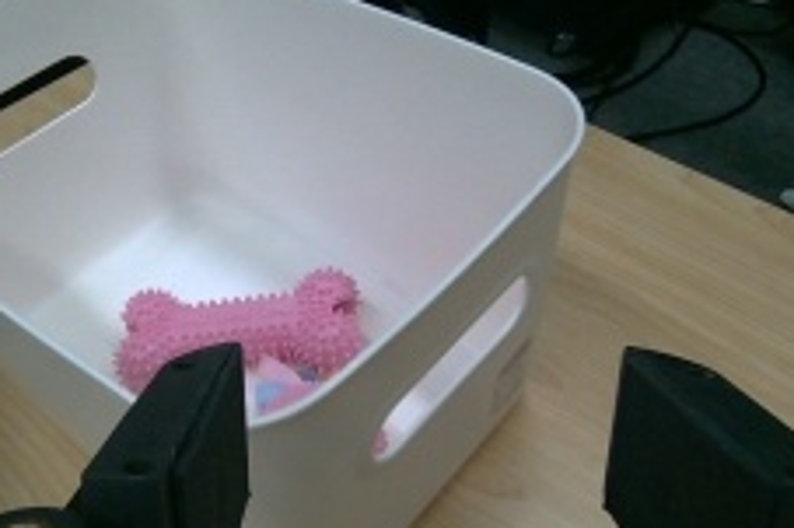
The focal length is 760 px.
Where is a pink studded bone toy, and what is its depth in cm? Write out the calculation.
Position in the image: (292, 326)
Edge pixels: (128, 337), (355, 320)
Span in the image = sqrt((355 - 128)^2 + (337 - 320)^2) = 228 px
Physical span ≈ 10.6 cm
Distance = focal length * physical span / span in the image = 760 * 10.6 / 228 = 35.3 cm
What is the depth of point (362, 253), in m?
0.40
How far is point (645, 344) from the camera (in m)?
0.37
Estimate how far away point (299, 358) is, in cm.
34.4
